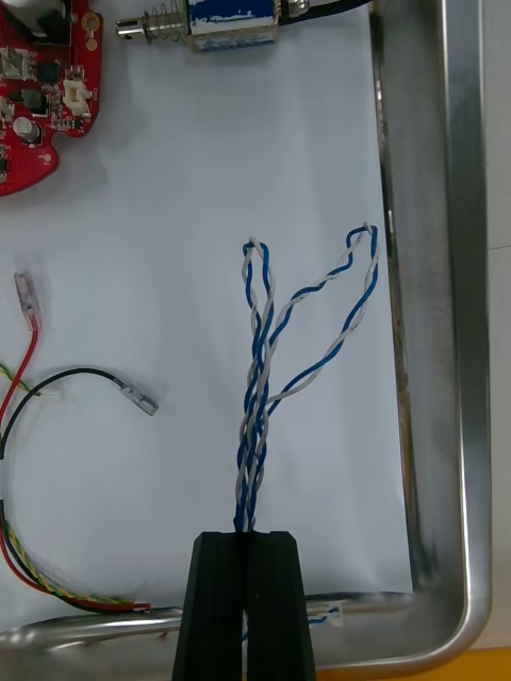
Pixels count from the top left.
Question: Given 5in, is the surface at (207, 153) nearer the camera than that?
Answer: no

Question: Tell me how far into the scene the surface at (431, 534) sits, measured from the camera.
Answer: approx. 7.2in

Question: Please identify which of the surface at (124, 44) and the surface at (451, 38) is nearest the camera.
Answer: the surface at (451, 38)

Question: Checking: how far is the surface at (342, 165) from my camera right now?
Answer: approx. 6.0in

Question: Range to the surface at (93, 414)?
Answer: approx. 7.2in

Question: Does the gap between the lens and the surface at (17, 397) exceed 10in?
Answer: no

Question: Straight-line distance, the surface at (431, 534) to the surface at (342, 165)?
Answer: approx. 6.3in

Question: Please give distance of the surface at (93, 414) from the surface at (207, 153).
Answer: approx. 4.6in

